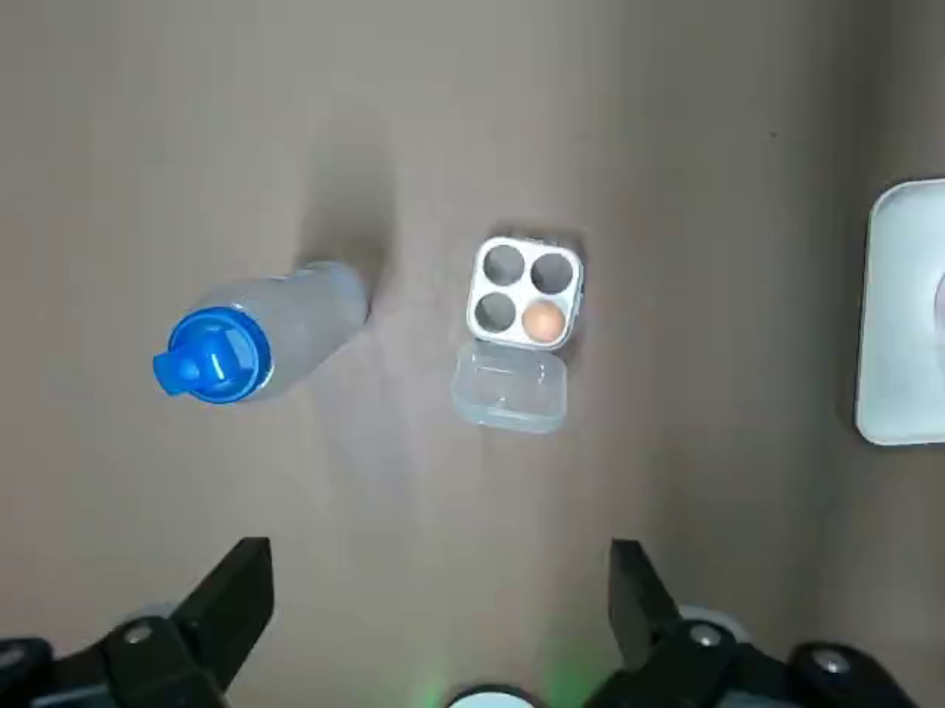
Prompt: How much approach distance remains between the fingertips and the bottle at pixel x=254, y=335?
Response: Roughly 22 cm.

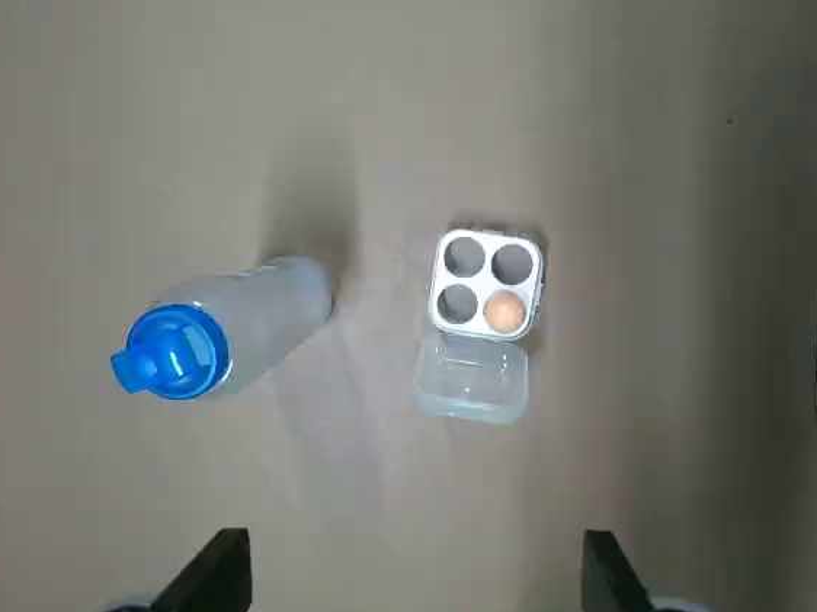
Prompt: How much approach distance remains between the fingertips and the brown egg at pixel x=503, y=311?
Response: Roughly 40 cm.

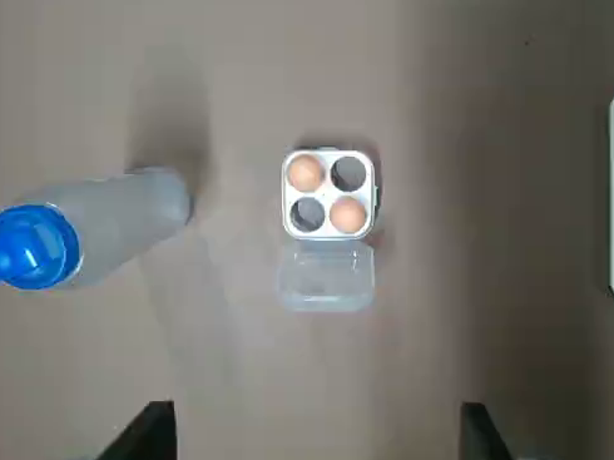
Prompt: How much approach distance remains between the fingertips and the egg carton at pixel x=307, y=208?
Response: Roughly 41 cm.

